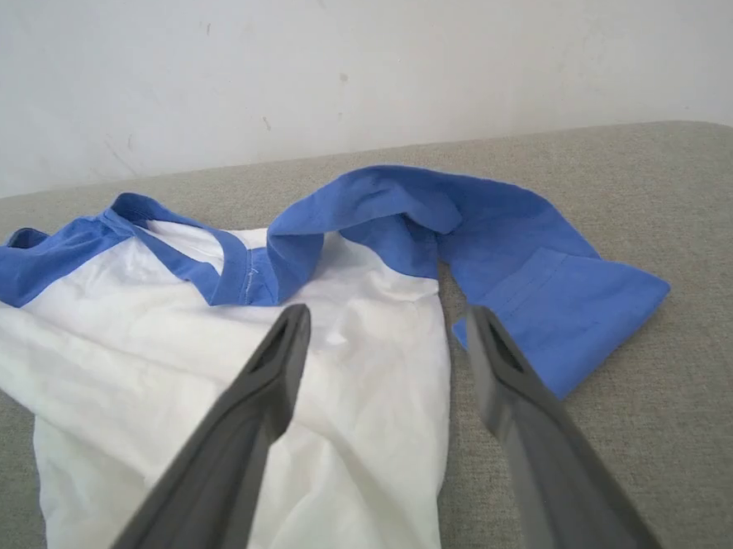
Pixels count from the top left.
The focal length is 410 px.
Measured point to point, the surface at <80, 456> and the pale scuffed wall seen at <358, 51> are 47.9 cm apart.
Measured point to point, the surface at <53, 475> and the surface at <573, 262> are 33.3 cm apart.
Measured point to point, the surface at <378, 238> and the surface at <506, 166> are 18.6 cm apart.
Measured point to point, the surface at <692, 124> and the surface at <465, 3> are 27.7 cm apart.
The distance between the camera and the surface at <53, 475> comes out to 23.5 cm.
In this image, the depth of the pale scuffed wall seen at <358, 51> is roughly 49.3 cm.
The range from the camera to the surface at <80, 456> is 23.6 cm.
The surface at <692, 124> is at a depth of 40.5 cm.
